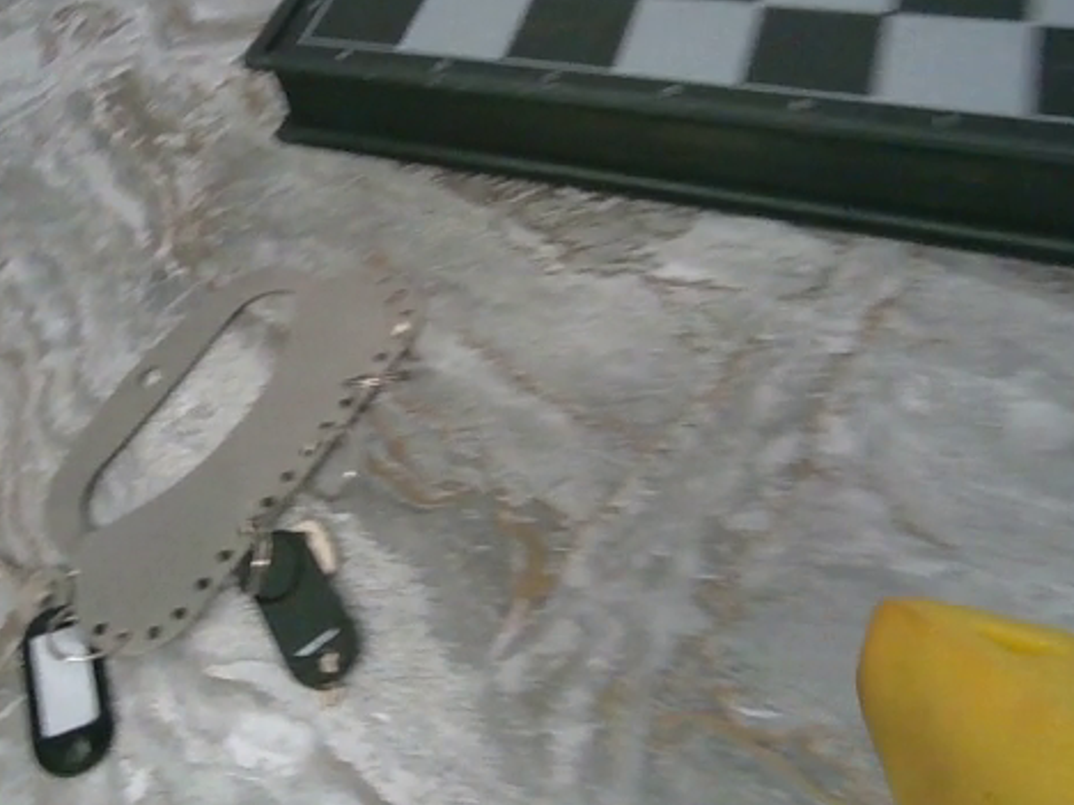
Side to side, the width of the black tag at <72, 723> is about 2 centimetres.
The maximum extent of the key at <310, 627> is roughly 4 centimetres.
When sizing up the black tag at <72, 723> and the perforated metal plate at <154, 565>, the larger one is the perforated metal plate.
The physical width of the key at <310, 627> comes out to 2 centimetres.
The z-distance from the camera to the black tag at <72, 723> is 25 centimetres.
